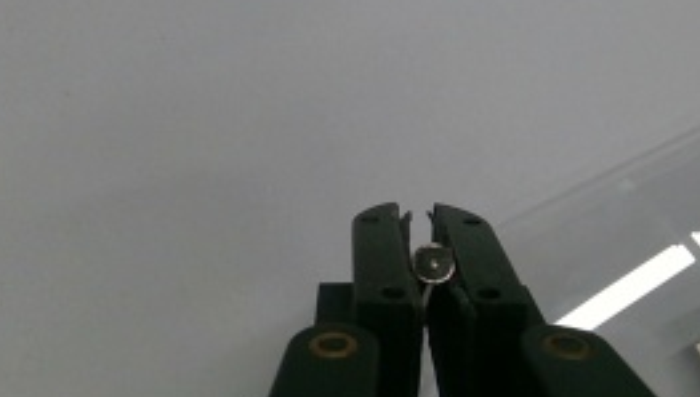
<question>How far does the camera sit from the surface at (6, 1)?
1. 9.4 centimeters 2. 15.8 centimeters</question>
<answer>2</answer>
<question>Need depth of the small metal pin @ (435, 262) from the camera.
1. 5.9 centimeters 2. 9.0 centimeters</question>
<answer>2</answer>
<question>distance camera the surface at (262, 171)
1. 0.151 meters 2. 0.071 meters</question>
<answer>1</answer>
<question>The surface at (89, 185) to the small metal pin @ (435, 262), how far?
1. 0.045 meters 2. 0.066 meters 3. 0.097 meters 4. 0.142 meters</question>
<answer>3</answer>
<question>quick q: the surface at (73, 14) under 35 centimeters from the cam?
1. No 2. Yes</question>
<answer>2</answer>
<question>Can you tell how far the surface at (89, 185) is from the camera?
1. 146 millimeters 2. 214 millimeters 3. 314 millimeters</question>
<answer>1</answer>
